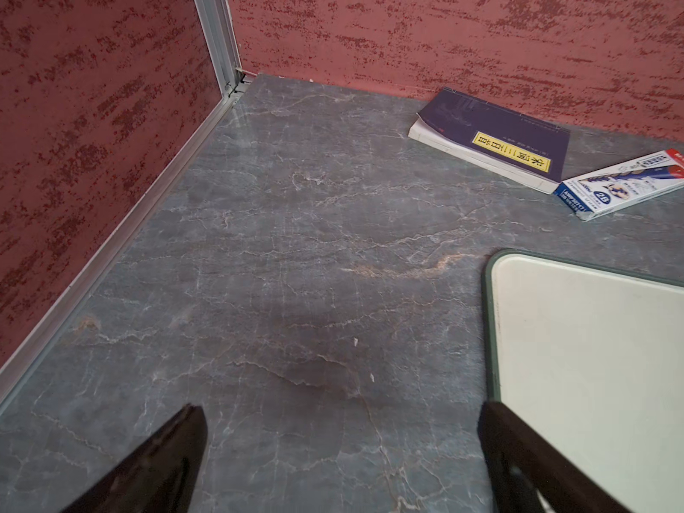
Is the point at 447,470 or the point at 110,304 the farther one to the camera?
the point at 110,304

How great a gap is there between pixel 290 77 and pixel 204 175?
259 millimetres

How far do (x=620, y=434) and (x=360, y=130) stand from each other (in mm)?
380

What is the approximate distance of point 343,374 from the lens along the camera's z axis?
0.740 feet

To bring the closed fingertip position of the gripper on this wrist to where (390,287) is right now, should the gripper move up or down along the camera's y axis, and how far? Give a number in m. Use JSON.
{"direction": "up", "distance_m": 0.022}

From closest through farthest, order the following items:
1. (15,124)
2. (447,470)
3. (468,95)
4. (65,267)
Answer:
(447,470), (15,124), (65,267), (468,95)

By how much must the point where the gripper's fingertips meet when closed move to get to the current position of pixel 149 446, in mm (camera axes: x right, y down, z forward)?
(-50, -4, -22)

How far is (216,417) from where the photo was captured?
20.8cm

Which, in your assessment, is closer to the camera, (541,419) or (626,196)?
(541,419)

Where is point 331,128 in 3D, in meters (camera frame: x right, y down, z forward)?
(-0.015, -0.166, 0.395)

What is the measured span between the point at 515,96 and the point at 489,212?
0.764 ft

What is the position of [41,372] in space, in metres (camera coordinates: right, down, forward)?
(-0.231, 0.083, 0.221)

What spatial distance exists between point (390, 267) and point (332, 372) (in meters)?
0.106

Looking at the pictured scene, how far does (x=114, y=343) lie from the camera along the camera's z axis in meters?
0.234

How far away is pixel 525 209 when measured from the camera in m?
0.326

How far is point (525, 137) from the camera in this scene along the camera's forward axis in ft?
1.234

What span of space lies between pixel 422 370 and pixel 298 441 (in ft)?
0.344

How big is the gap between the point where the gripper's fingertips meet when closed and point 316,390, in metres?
0.133

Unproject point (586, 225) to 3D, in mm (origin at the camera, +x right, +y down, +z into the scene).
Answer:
(269, -32, 315)

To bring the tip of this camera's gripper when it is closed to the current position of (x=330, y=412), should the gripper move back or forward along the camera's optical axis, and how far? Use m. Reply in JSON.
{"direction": "forward", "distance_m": 0.116}

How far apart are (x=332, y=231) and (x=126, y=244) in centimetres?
20.4

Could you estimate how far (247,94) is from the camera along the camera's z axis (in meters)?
0.433

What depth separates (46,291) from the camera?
11.49 inches

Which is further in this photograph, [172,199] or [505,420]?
[172,199]

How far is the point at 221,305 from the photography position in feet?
0.831

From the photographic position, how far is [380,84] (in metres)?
0.466

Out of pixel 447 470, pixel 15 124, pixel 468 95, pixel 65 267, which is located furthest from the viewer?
pixel 468 95
